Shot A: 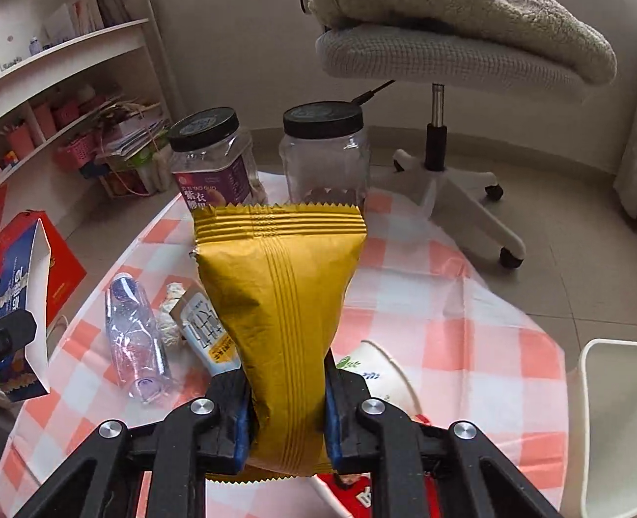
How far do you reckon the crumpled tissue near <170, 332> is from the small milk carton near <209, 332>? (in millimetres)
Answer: 70
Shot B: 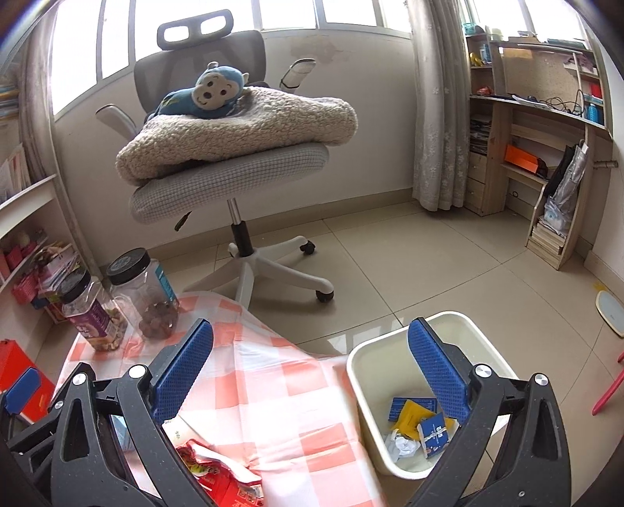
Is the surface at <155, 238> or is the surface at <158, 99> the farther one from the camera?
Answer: surface at <155, 238>
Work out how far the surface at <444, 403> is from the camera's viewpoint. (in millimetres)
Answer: 65
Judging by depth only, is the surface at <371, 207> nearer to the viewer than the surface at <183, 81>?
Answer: no
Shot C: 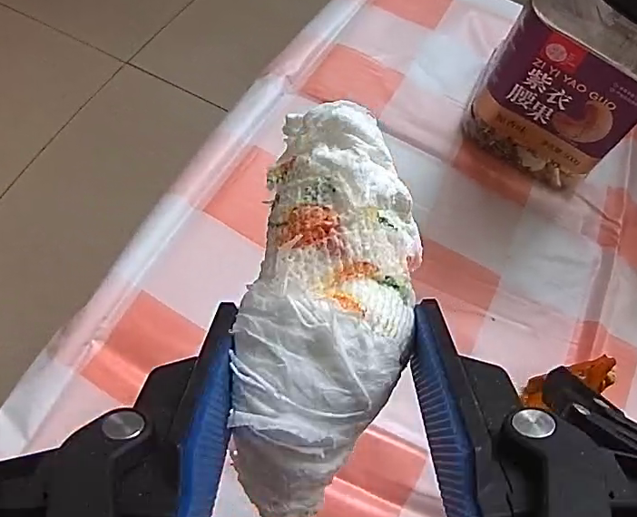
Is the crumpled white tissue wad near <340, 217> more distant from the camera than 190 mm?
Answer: no
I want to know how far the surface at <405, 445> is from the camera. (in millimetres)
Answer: 268
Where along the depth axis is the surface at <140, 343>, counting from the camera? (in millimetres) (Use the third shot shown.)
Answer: 269
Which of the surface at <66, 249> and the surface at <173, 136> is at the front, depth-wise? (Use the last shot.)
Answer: surface at <66, 249>
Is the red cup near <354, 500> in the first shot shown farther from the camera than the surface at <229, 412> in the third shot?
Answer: yes
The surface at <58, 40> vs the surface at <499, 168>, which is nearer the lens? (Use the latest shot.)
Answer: surface at <499, 168>
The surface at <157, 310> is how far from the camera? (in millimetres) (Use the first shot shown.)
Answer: 339
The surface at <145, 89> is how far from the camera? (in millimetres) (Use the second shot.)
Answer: 539
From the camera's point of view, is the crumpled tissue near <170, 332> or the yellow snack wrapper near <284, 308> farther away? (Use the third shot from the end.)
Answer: crumpled tissue
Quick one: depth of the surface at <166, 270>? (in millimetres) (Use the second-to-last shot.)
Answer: 1097
